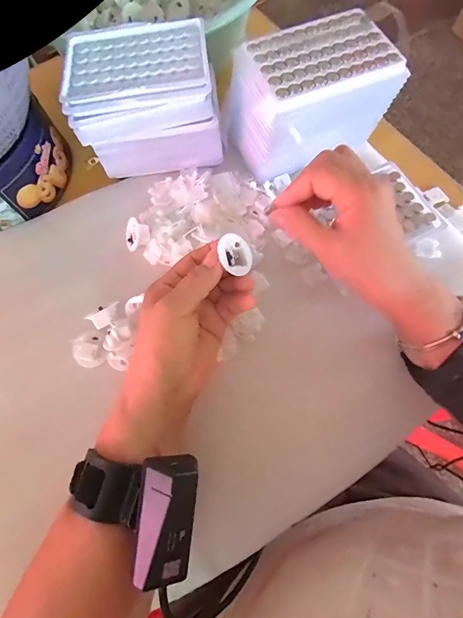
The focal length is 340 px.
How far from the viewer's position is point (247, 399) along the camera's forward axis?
318mm

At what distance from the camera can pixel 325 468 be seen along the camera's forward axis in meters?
0.302

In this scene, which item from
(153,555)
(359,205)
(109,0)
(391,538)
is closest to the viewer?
(153,555)

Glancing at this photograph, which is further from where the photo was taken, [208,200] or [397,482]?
[397,482]

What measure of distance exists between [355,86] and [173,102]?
0.159 meters

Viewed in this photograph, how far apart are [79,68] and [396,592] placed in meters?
0.463

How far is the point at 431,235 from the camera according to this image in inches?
12.99

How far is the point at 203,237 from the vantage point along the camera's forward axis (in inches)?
13.03

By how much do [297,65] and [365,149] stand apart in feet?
0.413

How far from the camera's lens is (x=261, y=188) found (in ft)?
1.145

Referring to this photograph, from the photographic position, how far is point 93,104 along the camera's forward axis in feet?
0.976

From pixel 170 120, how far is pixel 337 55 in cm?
15.8

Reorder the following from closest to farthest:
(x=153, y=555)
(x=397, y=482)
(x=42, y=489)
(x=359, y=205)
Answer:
(x=153, y=555) < (x=359, y=205) < (x=42, y=489) < (x=397, y=482)

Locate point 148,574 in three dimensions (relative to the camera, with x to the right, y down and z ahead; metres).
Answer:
(-0.047, 0.150, 0.191)

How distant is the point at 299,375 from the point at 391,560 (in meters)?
0.151

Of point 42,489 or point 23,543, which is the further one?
point 42,489

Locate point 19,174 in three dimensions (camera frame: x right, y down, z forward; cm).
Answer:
(-21.0, -13.3, 33.5)

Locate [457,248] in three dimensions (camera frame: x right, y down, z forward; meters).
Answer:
(0.218, -0.058, 0.326)

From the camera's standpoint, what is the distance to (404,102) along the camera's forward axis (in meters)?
1.273

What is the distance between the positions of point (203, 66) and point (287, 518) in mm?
390

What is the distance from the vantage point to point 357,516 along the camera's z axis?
1.027 ft

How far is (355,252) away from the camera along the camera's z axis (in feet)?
0.786

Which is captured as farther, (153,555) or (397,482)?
(397,482)
